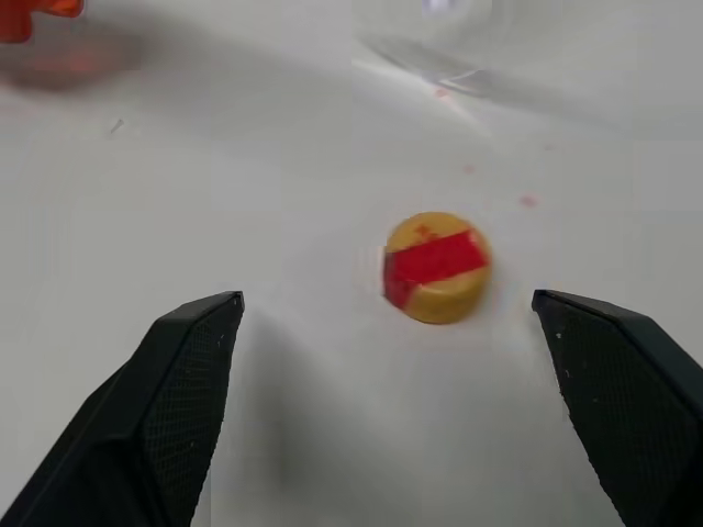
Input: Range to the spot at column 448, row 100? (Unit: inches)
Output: 7.1 in
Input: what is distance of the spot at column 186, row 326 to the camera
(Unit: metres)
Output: 0.074 m
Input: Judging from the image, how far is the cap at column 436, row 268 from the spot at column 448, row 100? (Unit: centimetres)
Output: 9.9 cm
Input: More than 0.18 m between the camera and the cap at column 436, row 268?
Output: no
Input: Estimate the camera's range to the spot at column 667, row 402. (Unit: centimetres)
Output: 6.1 cm
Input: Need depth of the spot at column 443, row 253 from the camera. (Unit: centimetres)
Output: 11.5 cm
